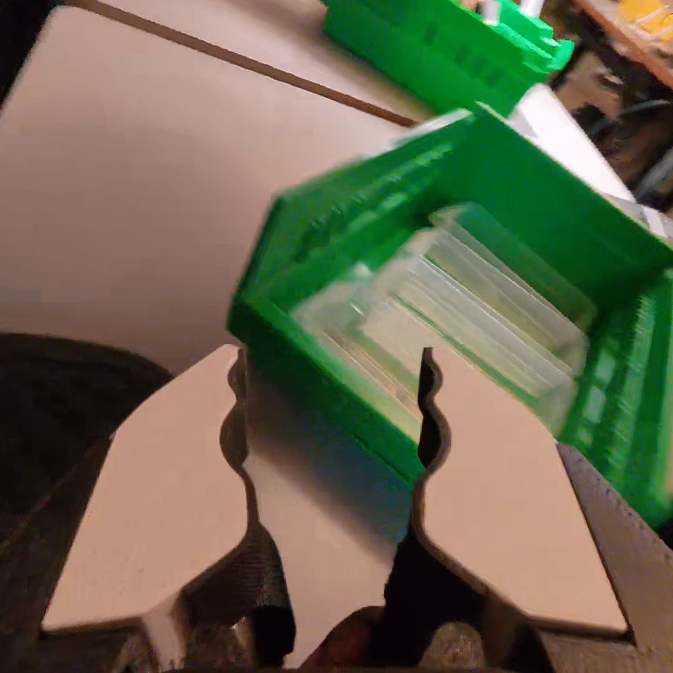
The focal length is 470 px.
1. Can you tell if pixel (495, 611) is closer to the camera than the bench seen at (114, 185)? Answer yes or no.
Yes.
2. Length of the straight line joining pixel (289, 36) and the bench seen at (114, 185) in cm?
38.3 cm.
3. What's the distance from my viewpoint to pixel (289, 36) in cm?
60.4 cm.
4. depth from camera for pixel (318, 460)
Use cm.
25.7 cm.
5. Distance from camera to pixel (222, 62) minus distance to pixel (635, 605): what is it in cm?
44.5 cm.
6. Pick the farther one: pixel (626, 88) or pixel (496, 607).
Pixel (626, 88).
